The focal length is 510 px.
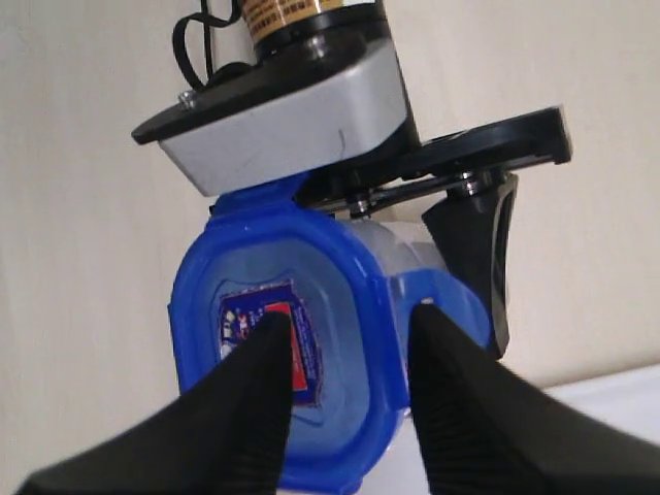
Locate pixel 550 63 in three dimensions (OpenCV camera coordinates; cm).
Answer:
(14.1, -10.5, 32.6)

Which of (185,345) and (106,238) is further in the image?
(106,238)

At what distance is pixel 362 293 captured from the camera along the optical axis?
13.1 centimetres

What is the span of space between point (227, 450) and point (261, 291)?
0.08 metres

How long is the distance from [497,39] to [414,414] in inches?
11.31

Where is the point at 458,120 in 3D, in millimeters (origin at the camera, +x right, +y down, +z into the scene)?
(83, -69, 327)

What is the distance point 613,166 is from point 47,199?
0.36m

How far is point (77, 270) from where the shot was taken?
0.34 metres

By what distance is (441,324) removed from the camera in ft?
0.34

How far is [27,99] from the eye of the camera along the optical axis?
0.34 m

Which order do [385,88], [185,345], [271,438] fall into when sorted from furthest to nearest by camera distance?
[185,345]
[385,88]
[271,438]

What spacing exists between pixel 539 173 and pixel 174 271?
24.1 centimetres

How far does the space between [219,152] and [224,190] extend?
1.3cm

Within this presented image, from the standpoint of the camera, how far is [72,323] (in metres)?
0.33

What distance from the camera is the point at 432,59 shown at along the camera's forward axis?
1.085 feet

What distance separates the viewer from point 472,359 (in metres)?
0.09

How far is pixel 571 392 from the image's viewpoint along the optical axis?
29.9cm

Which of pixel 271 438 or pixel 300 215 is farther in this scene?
pixel 300 215

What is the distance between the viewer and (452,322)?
105mm

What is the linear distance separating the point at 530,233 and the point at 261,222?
0.743 feet

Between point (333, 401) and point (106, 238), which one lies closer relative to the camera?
point (333, 401)

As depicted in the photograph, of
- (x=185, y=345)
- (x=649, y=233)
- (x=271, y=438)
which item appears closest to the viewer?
(x=271, y=438)

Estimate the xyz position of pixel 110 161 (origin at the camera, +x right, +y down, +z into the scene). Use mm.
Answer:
(-144, -44, 338)
